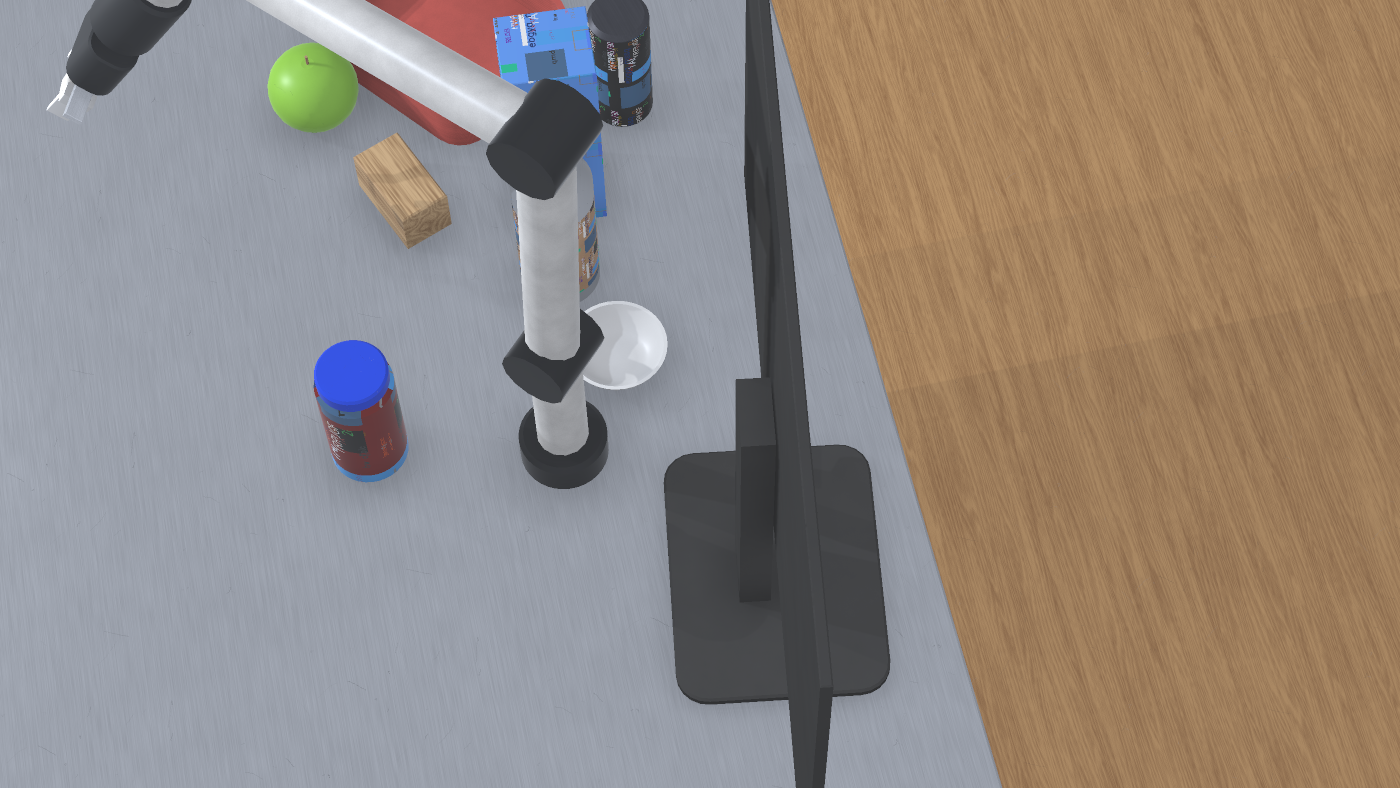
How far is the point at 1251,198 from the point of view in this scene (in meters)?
3.317

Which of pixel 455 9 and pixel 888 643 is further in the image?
pixel 455 9

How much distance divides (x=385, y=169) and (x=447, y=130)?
3.13 inches

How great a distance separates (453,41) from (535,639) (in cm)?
59.0

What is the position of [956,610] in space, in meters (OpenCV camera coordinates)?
(0.289, 0.244, 3.058)

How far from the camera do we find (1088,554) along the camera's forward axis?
3090mm

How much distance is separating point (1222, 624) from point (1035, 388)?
35.9 cm

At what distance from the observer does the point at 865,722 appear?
6.975ft

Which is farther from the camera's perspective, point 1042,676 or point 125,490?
point 1042,676

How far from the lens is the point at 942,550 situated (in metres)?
3.094

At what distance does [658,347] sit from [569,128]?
48.9cm

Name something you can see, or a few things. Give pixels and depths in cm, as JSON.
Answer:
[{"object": "block", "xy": [402, 190], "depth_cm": 231.1}, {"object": "bowl", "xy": [625, 346], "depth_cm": 228.5}]

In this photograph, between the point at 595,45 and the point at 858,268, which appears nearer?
the point at 595,45

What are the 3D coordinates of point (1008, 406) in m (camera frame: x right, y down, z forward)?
(0.362, 0.015, 3.182)

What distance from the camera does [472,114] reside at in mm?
1834

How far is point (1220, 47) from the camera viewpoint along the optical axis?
342.5 cm

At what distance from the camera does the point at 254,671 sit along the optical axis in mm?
2151

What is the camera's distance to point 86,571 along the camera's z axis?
2195mm
